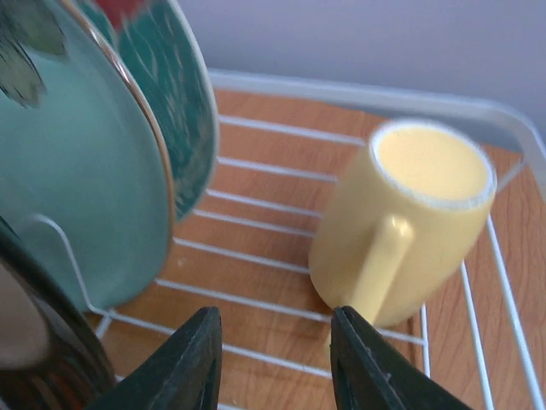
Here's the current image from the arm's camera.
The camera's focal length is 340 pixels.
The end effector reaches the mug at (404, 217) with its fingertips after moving 5.5 centimeters right, 0.8 centimeters up and 5.5 centimeters forward.
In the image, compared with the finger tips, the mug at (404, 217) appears higher.
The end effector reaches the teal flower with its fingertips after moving 9.8 centimeters left, 8.2 centimeters up and 7.6 centimeters forward.
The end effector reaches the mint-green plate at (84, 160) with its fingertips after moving 9.1 centimeters left, 2.5 centimeters up and 8.0 centimeters forward.
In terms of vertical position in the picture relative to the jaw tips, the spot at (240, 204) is further up.
